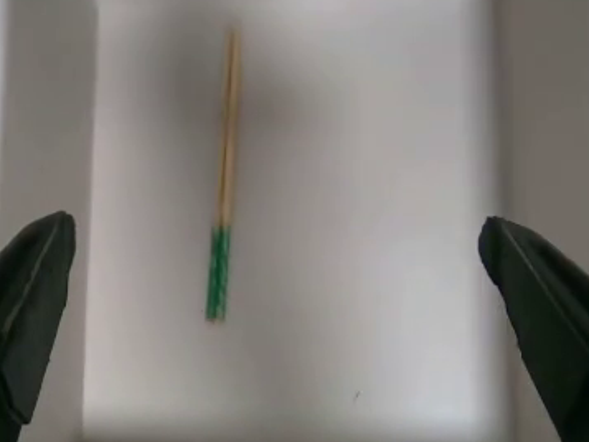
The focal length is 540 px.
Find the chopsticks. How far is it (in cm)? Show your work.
Pixel: (223, 180)
Endpoints: (214, 321), (237, 26)
Size in pixels = √((237 − 214)² + (321 − 26)²) = 296 px
Physical size ≈ 23.3 cm
Distance = focal length × physical size / size in pixels = 540 × 23.3 / 296 = 42.5 cm
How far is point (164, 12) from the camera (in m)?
0.430
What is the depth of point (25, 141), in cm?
33.7
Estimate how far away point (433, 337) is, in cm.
38.7
